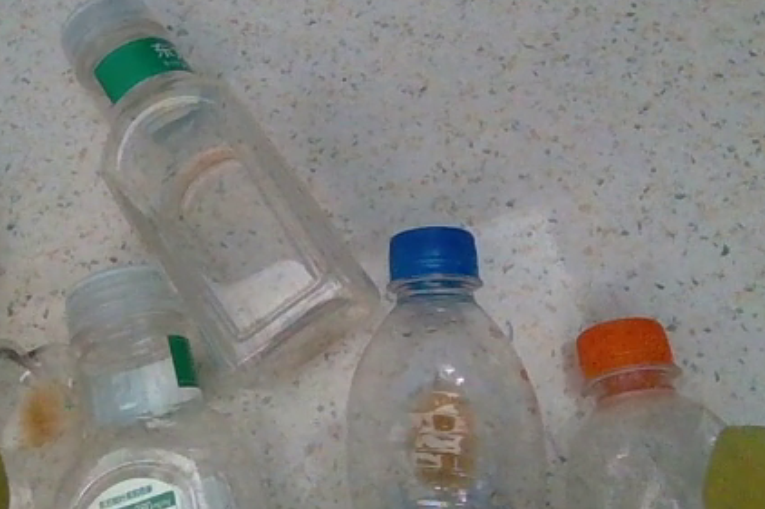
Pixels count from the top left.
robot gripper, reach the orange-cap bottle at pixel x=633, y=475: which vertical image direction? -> Down.
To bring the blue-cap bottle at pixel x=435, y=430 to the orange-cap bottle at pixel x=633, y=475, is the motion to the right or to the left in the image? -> Right.
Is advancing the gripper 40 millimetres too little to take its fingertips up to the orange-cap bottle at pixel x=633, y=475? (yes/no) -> Yes.
